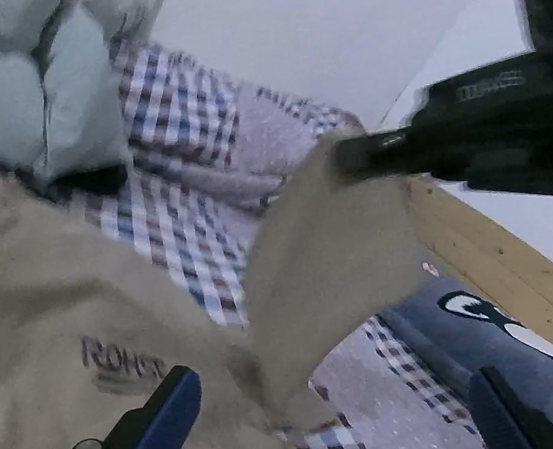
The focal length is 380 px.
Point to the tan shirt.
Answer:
[2, 310]

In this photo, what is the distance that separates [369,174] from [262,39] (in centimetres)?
122.2

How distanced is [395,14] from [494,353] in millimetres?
1364

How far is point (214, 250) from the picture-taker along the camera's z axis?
0.631 m

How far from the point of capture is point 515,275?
0.911m

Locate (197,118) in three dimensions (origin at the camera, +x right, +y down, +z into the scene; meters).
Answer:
(-0.172, -0.226, 0.772)

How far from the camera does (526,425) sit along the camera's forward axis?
63 mm

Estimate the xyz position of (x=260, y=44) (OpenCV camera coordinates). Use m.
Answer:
(-0.074, -0.635, 1.224)

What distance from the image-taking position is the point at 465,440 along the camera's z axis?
45.8cm

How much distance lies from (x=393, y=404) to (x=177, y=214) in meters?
0.490

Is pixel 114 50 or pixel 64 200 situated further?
pixel 114 50

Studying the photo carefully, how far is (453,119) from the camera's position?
0.389 ft

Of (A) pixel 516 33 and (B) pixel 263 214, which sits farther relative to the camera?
(A) pixel 516 33

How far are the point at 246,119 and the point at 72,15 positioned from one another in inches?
19.79

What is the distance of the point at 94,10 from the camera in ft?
1.841

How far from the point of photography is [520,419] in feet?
0.214

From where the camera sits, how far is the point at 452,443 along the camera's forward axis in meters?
0.437
